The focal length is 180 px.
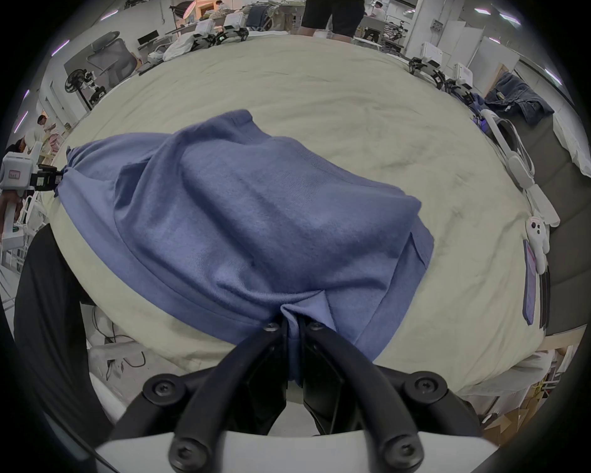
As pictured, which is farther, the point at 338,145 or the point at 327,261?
the point at 338,145

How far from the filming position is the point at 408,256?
11.8 centimetres

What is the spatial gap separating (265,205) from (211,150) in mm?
67

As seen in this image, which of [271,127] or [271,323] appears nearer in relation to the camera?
[271,323]

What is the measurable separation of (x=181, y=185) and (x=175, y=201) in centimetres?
1.3

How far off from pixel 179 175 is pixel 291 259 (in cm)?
10.5

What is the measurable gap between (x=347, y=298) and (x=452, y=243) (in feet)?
0.418

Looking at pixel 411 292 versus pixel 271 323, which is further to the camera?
pixel 411 292

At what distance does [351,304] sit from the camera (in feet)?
0.327

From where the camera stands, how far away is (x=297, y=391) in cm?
8.7

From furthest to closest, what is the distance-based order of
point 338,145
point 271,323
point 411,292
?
point 338,145
point 411,292
point 271,323

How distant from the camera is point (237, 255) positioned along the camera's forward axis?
0.105 metres

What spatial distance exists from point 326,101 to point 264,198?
0.626 ft

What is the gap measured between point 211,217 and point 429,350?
19.0 cm

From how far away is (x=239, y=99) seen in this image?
184 millimetres

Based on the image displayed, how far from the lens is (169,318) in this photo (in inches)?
3.85

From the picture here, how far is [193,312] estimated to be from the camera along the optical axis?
0.326 feet

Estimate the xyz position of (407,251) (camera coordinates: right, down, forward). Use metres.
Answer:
(0.086, 0.011, 0.119)

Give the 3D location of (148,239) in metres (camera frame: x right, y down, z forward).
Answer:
(-0.104, 0.002, 0.098)

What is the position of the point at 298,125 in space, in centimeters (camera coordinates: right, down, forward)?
(0.3, -11.6, 16.4)

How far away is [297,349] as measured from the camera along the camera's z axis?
0.084 meters

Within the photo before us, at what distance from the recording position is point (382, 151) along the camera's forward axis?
0.524 feet

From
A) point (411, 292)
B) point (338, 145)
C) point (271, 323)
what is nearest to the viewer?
point (271, 323)
